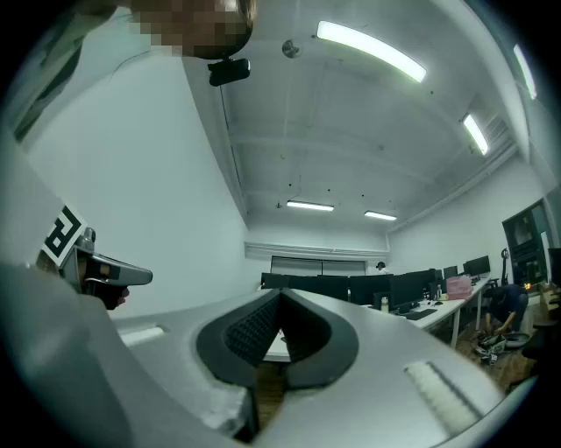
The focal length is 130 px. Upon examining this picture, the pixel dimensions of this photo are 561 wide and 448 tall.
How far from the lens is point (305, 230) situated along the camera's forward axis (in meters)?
4.466

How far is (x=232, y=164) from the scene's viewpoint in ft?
8.356

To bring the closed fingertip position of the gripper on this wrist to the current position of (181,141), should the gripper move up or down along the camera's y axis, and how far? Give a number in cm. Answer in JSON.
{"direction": "up", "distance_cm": 77.5}

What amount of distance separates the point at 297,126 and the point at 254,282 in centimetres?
419.8

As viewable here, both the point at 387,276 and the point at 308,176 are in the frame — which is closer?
the point at 387,276

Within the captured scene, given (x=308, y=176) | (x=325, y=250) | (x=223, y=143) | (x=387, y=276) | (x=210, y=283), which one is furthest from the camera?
(x=325, y=250)

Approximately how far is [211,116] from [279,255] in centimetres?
394.9

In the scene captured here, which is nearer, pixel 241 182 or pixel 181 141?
pixel 181 141

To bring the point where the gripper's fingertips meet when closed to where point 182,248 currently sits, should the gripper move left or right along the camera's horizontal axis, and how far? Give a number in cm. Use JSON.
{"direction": "left", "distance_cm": 93.7}

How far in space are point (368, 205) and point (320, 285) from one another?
3958mm

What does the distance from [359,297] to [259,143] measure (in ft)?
9.628

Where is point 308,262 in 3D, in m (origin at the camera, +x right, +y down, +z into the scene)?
(0.996, 1.297, 4.491)

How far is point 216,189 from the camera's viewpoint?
1.750 metres

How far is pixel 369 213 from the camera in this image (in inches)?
128.60

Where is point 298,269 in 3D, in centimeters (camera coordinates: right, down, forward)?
(61.4, 150.8, 438.4)

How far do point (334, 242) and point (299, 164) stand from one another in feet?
9.530

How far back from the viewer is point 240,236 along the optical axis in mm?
3434

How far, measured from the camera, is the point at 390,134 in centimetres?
175.4

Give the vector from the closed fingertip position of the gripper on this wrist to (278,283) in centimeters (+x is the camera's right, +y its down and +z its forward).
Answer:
(-1.7, 58.0, 124.7)

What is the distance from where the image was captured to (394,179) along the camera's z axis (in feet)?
8.895

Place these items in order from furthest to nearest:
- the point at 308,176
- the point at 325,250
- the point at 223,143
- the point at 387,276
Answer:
the point at 325,250, the point at 308,176, the point at 223,143, the point at 387,276

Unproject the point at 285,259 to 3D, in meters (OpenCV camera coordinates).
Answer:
(0.165, 1.182, 4.461)

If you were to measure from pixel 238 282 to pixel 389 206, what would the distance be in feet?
17.459

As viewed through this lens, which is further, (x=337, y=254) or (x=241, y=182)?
(x=337, y=254)

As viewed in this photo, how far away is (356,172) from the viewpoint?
9.174 feet

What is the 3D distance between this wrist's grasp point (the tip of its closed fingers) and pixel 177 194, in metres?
1.279

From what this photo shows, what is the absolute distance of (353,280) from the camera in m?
1.495
